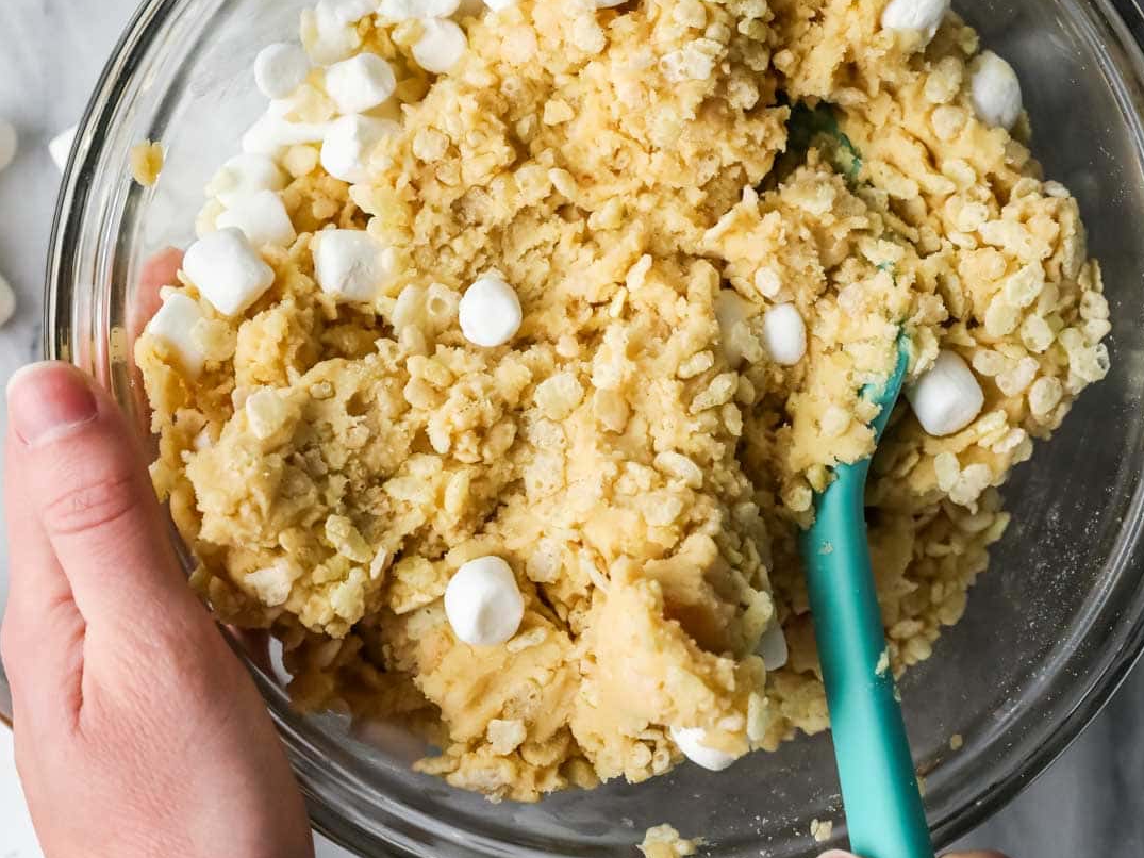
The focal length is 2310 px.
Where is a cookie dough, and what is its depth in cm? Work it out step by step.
Location: (628, 335)
Edge pixels: (291, 665), (949, 14)
Size in pixels = sqrt((949 - 291)^2 + (665 - 14)^2) = 926 px
Actual size: about 17.7 cm
Depth = focal length * actual size / size in pixels = 2310 * 17.7 / 926 = 44.2 cm
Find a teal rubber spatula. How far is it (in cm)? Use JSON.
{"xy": [863, 678], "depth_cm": 44.0}
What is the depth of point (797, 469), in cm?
44.6
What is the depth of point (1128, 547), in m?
0.489
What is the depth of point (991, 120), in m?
0.460
